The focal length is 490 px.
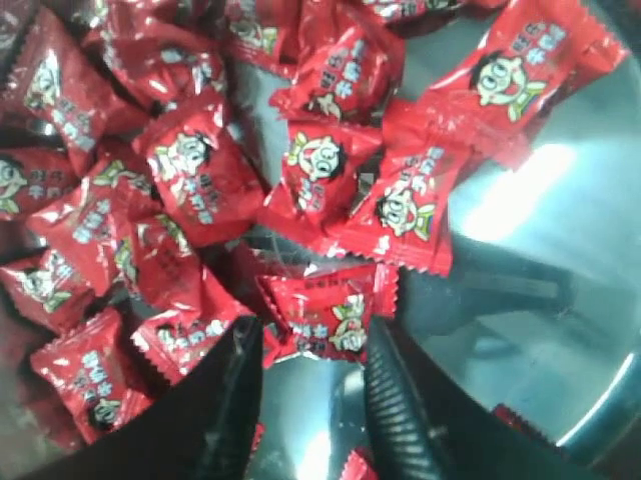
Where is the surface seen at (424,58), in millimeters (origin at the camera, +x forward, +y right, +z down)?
(131, 28, -42)

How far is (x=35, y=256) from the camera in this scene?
15.2cm

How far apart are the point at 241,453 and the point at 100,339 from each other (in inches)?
3.20

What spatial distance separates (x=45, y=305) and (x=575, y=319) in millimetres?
152

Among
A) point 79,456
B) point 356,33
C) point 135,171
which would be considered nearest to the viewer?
point 79,456

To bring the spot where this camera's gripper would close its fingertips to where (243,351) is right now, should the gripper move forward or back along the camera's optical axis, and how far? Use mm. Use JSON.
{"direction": "back", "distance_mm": 25}

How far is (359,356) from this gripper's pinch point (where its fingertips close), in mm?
25

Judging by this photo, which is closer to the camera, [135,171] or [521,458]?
[521,458]

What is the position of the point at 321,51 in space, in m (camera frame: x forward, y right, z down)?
(0.123, 0.000, -0.042)

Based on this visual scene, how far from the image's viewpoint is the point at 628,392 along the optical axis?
13.6 centimetres

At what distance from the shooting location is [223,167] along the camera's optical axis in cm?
13.2

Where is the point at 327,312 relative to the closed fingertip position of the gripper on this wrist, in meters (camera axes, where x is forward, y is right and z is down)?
(0.018, 0.003, -0.006)

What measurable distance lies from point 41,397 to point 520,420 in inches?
5.68

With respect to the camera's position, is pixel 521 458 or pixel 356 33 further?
pixel 356 33

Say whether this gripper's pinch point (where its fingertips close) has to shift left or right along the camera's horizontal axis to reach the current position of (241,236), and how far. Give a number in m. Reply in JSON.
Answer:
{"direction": "left", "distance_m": 0.022}

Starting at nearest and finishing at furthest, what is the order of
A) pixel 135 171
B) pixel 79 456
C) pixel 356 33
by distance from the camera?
pixel 79 456
pixel 356 33
pixel 135 171

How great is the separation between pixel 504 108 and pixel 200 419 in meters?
0.10

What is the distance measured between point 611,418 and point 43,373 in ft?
0.54

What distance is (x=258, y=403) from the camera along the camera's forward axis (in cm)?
11.2

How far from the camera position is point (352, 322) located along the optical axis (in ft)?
0.45

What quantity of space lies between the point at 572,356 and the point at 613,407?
1.7cm

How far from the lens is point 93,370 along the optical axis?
15.1cm

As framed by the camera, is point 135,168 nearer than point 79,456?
No

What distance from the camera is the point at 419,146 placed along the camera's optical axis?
0.419 feet

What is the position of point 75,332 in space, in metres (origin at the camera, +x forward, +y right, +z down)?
(0.156, -0.076, 0.036)

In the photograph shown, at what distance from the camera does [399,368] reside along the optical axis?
9.1 cm

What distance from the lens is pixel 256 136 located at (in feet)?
0.47
